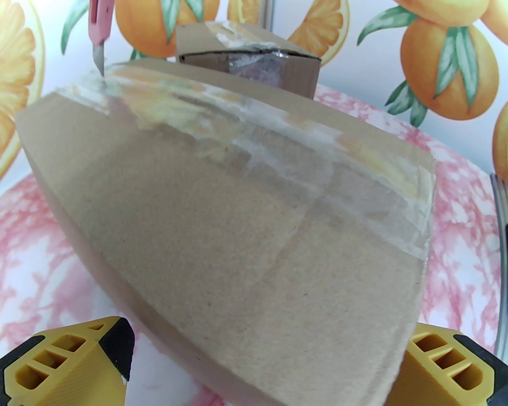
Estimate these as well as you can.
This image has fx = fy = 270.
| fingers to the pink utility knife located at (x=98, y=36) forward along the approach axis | 9.0 centimetres |
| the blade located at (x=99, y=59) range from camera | 13.3 centimetres |
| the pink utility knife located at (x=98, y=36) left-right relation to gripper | left |
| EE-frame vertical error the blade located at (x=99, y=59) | up: 10.6 centimetres |
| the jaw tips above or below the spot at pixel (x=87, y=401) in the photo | above |
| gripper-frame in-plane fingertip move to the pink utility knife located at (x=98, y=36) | left: 8.0 centimetres, up: 12.0 centimetres |
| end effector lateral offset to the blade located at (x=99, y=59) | left: 8.7 centimetres |
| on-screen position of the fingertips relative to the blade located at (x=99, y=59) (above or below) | below |
